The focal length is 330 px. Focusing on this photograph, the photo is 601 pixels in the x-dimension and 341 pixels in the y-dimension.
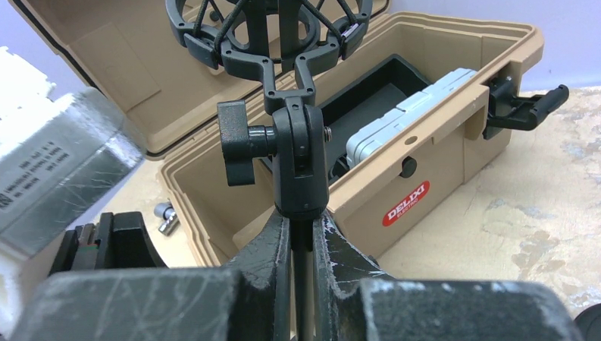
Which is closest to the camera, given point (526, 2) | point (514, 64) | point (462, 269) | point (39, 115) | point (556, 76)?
point (39, 115)

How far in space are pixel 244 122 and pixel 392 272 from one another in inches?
14.12

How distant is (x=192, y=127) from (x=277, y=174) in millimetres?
367

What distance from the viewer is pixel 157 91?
17.27 inches

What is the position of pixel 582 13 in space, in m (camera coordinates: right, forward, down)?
(0.412, 0.472, -0.229)

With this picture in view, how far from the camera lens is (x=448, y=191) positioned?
440 millimetres

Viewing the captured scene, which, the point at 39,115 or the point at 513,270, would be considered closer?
the point at 39,115

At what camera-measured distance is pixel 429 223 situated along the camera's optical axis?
0.437m

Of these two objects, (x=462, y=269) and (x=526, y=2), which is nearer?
(x=462, y=269)

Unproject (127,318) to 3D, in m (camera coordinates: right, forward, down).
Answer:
(-0.017, 0.032, 0.014)

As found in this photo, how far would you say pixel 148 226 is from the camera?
644mm

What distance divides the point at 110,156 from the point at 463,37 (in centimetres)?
47.2

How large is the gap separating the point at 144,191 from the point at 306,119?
725 millimetres

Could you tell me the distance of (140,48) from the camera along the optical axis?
1.350 ft

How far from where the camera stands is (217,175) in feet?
1.534

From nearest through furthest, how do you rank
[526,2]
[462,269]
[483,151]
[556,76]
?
[462,269] → [483,151] → [526,2] → [556,76]

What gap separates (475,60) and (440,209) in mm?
207

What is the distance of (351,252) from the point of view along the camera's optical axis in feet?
0.298

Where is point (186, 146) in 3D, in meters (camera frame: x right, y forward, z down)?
(-0.152, 0.441, -0.031)

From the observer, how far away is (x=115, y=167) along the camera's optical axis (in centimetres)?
9.0

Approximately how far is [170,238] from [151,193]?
17.2cm

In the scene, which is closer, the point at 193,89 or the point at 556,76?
the point at 193,89

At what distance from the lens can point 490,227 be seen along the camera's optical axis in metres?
0.403
